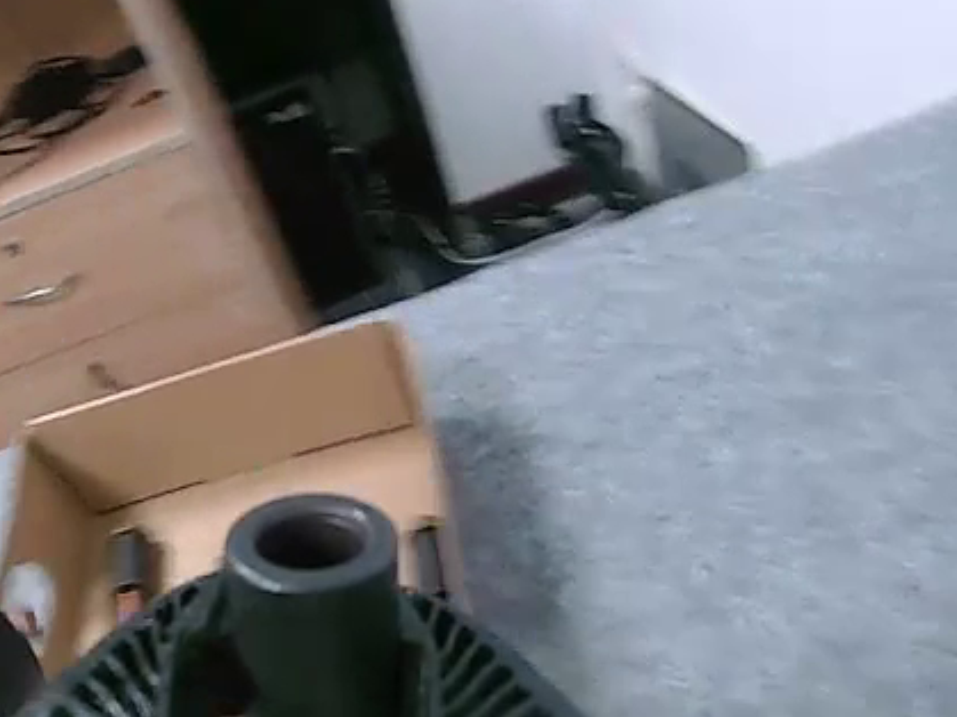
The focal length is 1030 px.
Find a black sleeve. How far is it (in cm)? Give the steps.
Position in the image: (316, 654)
Edge pixels: (246, 668), (403, 657)
Size in the image = √((403 - 246)² + (668 - 657)²) = 157 px
True size ≈ 1.8 cm
Distance from the camera = focal length × true size / size in the image = 1030 × 1.8 / 157 = 11.8 cm
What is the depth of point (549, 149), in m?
1.684
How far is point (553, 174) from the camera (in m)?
1.676
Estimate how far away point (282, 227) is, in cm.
169.0
